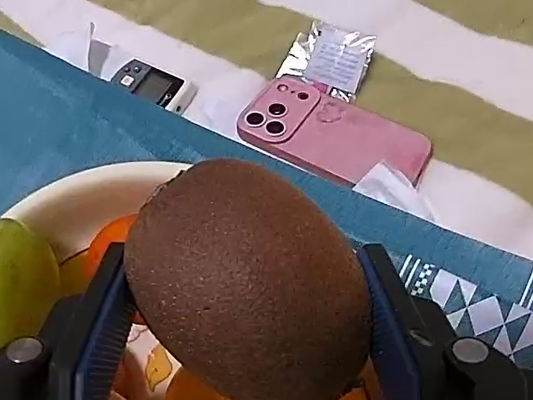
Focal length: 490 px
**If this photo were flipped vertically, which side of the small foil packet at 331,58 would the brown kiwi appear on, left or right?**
left

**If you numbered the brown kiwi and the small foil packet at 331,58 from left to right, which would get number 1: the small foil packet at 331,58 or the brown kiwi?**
the brown kiwi

